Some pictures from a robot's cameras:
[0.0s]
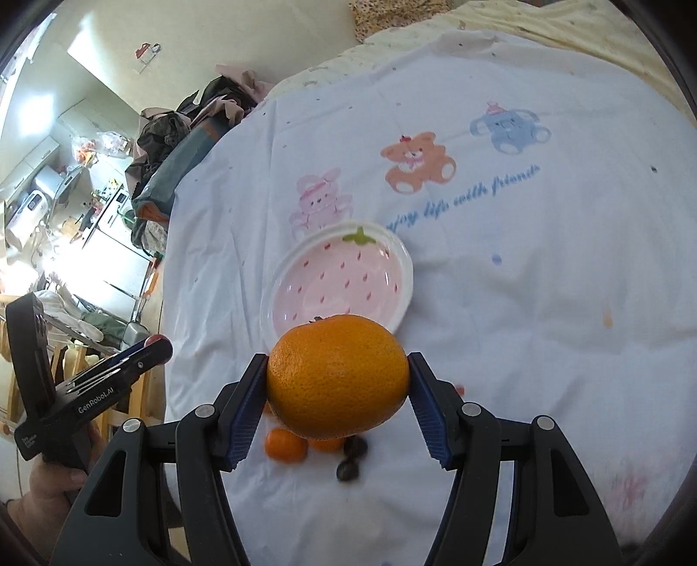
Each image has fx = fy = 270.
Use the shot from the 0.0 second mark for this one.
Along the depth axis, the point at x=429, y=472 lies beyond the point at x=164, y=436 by 5 inches.
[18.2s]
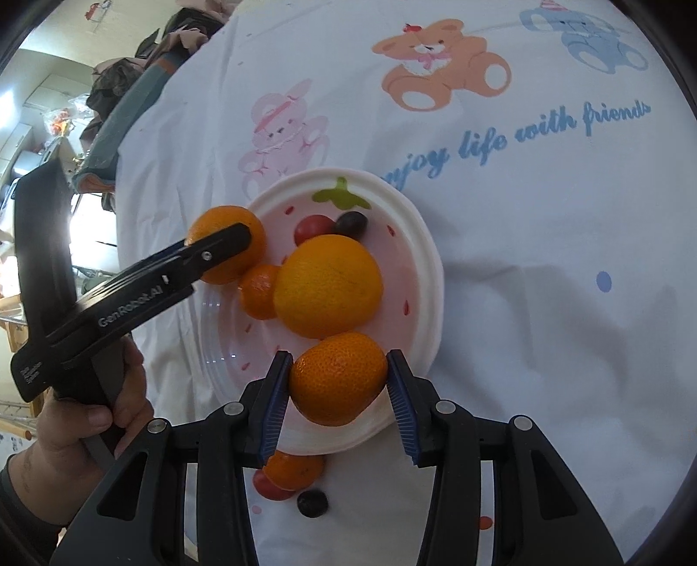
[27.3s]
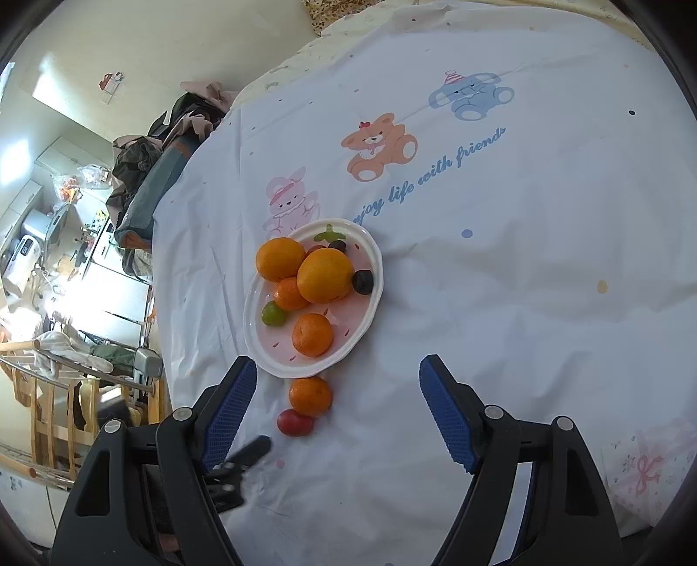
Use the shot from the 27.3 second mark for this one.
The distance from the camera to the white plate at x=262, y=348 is 12 inches.
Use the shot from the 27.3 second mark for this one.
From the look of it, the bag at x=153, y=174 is 24 inches from the camera.
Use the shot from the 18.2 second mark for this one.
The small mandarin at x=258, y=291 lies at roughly 7 inches from the camera.
